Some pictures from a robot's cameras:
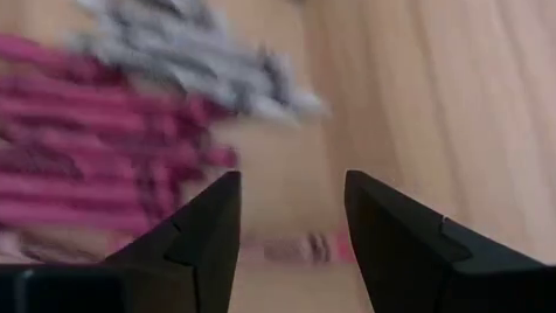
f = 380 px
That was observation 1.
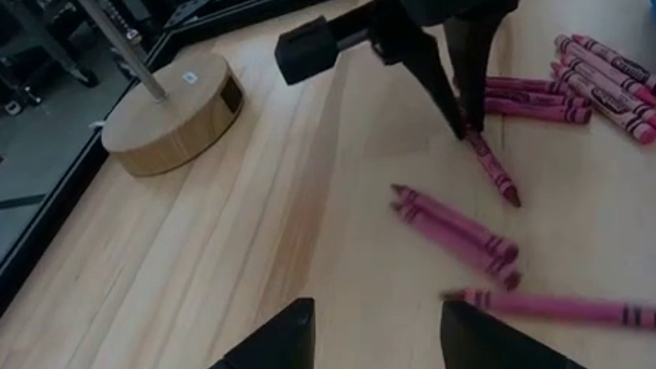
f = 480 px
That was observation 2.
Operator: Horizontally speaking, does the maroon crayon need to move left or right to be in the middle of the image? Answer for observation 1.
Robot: right
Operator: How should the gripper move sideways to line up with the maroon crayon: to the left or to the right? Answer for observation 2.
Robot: right
